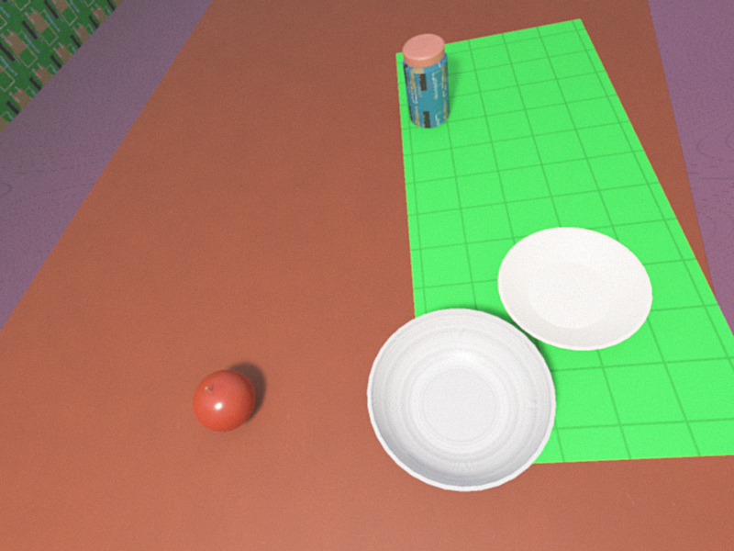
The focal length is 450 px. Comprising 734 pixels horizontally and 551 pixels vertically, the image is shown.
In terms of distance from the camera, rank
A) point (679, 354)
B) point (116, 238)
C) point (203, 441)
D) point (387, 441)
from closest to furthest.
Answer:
1. point (387, 441)
2. point (679, 354)
3. point (203, 441)
4. point (116, 238)

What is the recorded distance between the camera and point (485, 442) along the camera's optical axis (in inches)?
16.92

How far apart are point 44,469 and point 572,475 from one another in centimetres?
55.6

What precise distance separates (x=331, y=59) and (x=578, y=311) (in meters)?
0.625

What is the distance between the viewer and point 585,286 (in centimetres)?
49.4

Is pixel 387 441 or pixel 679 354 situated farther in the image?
pixel 679 354

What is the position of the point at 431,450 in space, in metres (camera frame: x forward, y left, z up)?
(0.430, -0.061, -0.166)

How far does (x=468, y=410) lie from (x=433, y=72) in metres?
0.428

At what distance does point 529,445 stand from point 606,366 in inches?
4.87

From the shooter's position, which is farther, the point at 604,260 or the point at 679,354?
the point at 604,260

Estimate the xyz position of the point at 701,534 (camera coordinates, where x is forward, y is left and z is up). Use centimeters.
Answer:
(36.7, -27.0, -21.0)

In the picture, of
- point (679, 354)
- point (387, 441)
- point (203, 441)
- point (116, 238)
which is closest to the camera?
point (387, 441)

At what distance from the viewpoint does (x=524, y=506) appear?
1.315 feet

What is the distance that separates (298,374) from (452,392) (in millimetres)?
171

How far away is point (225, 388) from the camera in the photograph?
0.455 meters

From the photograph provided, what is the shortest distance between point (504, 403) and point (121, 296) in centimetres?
51.3

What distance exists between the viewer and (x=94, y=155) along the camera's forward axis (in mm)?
2308

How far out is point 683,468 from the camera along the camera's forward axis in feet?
1.289

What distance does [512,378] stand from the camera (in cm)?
44.8

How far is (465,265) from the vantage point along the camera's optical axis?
542mm

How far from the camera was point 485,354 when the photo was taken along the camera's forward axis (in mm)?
467

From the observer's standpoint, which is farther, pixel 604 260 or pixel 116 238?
pixel 116 238

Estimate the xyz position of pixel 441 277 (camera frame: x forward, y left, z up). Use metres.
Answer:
(0.540, -0.089, -0.003)
